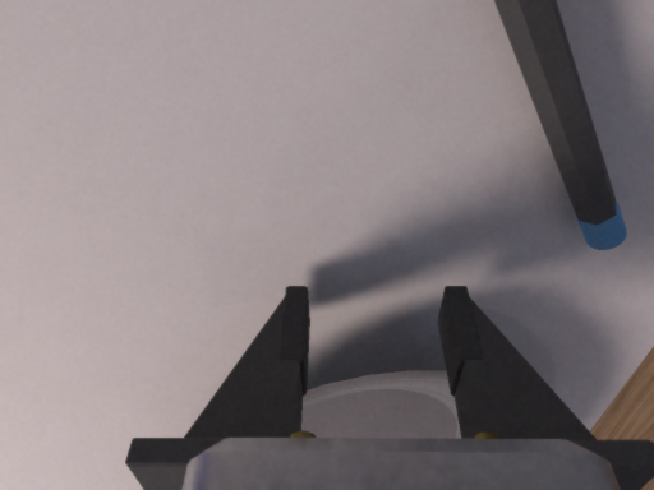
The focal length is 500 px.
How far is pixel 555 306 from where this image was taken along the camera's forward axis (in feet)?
0.559

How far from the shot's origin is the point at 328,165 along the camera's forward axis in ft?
0.402

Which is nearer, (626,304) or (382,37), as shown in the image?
(382,37)

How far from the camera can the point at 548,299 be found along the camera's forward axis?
0.167 meters

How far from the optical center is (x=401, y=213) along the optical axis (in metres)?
0.135

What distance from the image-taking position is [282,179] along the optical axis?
0.403 feet

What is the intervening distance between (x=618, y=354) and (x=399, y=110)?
0.145 metres

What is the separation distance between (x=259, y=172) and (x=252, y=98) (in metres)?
0.019

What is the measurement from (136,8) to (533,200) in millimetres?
109

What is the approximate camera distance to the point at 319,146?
0.119m

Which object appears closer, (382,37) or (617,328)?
(382,37)

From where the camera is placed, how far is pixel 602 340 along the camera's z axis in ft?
0.613

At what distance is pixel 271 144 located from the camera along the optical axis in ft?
0.383

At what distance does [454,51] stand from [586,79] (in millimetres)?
35

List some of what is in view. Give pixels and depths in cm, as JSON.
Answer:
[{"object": "pencil", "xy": [563, 115], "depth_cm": 11.2}]

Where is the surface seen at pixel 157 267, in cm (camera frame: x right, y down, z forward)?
(-4.5, 0.6, 13.4)

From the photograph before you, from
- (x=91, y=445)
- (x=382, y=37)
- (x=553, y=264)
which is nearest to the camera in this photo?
(x=382, y=37)

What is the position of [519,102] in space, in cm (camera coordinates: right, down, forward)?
(4.6, -3.4, 12.0)
